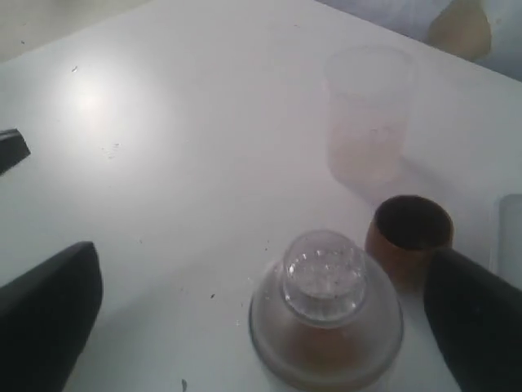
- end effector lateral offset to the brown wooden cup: Right by 14.7cm
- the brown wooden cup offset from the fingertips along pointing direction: 24.4cm
